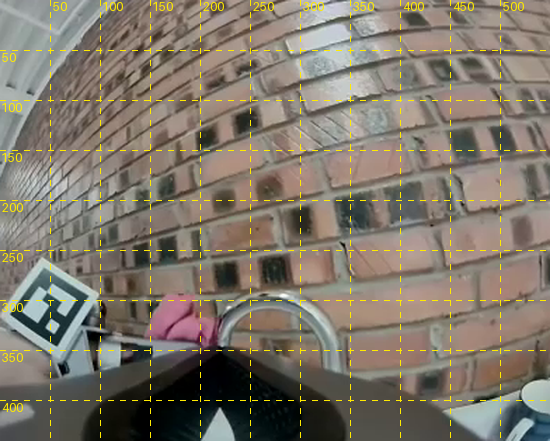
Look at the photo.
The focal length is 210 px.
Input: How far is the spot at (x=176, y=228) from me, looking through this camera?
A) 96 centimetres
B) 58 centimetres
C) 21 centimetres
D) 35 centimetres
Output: D) 35 centimetres
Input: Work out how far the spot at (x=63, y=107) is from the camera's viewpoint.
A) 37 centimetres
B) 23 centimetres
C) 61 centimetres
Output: C) 61 centimetres
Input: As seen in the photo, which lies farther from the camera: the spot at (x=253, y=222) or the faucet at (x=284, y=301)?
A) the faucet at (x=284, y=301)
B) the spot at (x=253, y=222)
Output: B) the spot at (x=253, y=222)
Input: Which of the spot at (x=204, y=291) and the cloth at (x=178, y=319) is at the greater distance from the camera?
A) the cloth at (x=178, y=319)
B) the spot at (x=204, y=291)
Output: B) the spot at (x=204, y=291)
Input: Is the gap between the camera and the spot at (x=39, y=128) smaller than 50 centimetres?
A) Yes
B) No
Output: B) No
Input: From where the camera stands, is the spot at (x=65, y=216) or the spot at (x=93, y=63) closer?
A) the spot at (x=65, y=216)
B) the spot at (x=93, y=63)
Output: A) the spot at (x=65, y=216)
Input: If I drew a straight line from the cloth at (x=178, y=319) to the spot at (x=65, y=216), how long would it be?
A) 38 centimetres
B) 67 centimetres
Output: B) 67 centimetres
